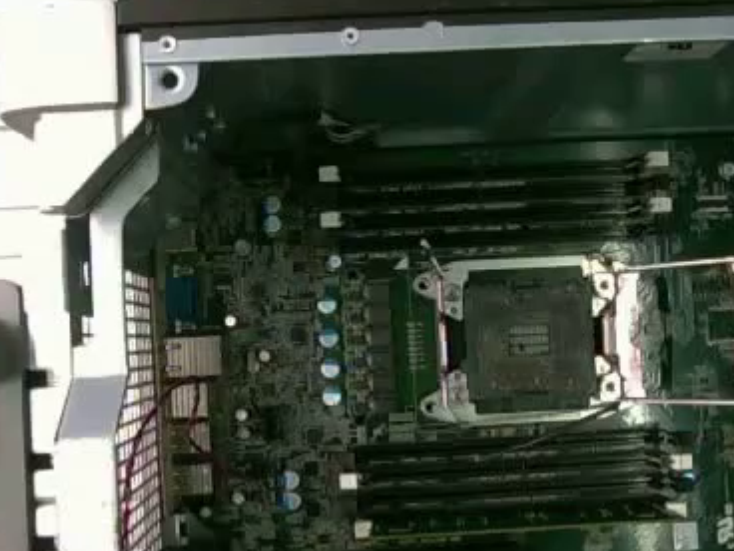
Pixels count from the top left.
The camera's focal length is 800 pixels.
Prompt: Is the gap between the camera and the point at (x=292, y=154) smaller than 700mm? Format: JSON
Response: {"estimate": true}

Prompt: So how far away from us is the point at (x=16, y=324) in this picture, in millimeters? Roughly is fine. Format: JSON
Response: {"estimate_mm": 371}

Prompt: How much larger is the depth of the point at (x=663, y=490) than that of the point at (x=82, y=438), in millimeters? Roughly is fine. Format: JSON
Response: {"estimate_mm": 147}

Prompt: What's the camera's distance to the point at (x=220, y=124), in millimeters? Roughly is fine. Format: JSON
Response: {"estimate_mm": 308}

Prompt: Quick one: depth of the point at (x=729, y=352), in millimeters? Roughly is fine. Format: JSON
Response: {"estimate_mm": 370}

